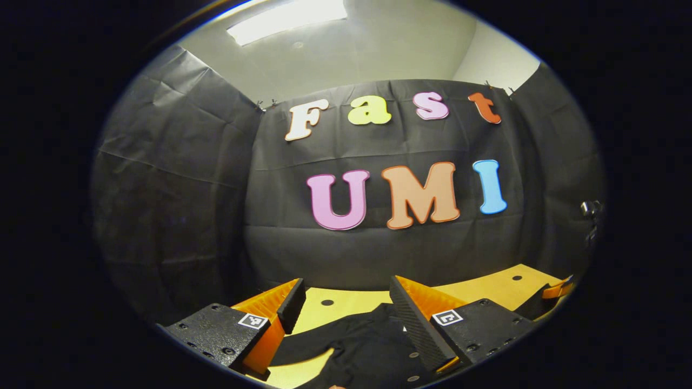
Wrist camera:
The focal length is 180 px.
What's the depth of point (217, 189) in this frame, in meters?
0.650
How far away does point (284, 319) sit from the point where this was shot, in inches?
3.1
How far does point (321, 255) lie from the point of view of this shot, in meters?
0.718
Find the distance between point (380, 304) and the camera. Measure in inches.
18.7
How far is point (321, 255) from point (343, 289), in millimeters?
220
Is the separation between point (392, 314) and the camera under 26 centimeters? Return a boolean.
False
